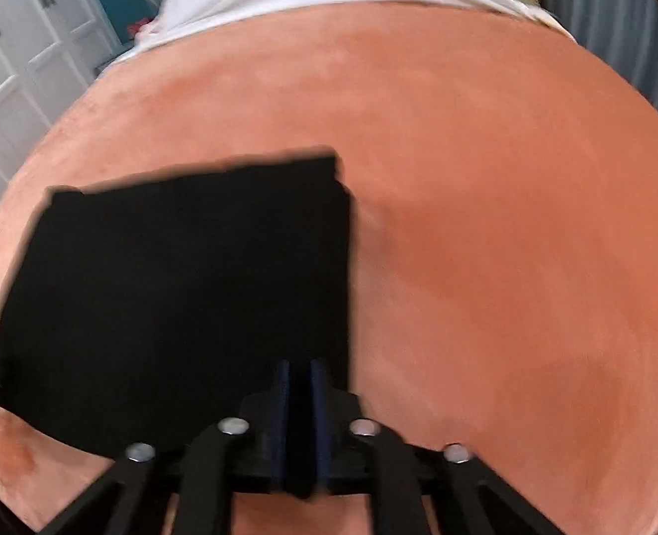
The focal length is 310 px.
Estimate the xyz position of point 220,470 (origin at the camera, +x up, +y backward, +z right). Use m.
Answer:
(-0.048, -0.058, -0.025)

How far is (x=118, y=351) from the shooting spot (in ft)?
0.459

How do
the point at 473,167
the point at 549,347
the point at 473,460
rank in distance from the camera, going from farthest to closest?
1. the point at 473,167
2. the point at 549,347
3. the point at 473,460

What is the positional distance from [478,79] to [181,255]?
419mm

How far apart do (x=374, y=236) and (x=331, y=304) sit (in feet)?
0.214

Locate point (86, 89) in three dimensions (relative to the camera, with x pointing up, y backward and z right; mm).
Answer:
(1137, -1171, -1408)

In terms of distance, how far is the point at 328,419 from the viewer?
3.33 inches

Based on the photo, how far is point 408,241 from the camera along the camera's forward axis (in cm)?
19.8

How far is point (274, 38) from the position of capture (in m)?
0.501

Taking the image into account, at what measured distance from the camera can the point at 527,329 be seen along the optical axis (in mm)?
155

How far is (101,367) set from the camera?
0.135m

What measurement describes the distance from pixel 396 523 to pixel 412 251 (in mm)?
165

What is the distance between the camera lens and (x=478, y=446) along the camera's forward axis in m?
0.125

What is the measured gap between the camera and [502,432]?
12.7 cm

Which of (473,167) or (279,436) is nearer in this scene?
(279,436)

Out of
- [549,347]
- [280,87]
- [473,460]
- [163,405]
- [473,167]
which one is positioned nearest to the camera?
[473,460]

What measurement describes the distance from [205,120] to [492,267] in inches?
13.64

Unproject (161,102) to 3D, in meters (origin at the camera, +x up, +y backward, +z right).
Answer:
(0.286, -0.403, -0.270)

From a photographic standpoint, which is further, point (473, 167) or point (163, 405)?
point (473, 167)

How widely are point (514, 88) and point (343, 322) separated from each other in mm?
411

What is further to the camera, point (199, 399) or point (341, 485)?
point (199, 399)

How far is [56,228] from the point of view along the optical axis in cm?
19.5

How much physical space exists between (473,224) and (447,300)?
66 millimetres
